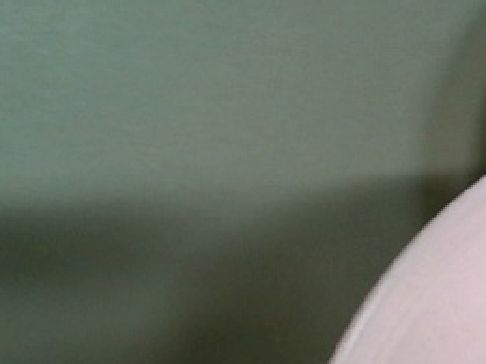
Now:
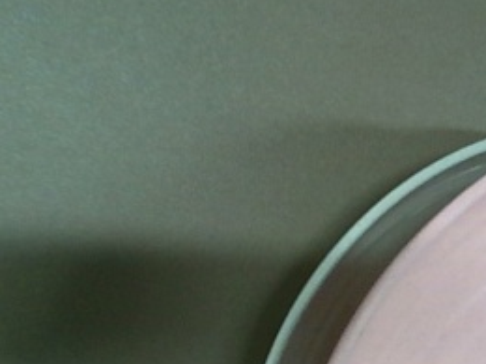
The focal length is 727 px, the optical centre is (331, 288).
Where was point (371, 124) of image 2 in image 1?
out of view
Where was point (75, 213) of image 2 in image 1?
[369, 43]
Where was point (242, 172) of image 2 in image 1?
out of view
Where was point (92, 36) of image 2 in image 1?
out of view
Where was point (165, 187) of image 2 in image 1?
[417, 17]
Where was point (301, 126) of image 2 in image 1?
out of view
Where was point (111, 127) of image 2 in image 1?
out of view
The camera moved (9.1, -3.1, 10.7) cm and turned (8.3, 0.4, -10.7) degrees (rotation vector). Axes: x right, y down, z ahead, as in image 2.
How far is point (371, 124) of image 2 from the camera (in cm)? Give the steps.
Same point in image 1: out of view, so can't triangulate
Depth by eye ≈ 20.9 cm
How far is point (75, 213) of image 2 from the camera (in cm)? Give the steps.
Same point in image 1: (369, 43)
Lens distortion: small
Without the rotation = (369, 43) rotated by (-8.3, -0.4, 10.7) degrees = (396, 165)
Disparity in x = 396 − 75 = 321 px
Pixels from centre = 396 − 331 = 65 px
Depth = (focal length × move right − pixels from centre × move ahead) / disparity = (727 × 9.1 − 65 × 10.7) / 321 = (6615.7 − 695.5) / 321 = 5920.2 / 321 = 18.4 cm
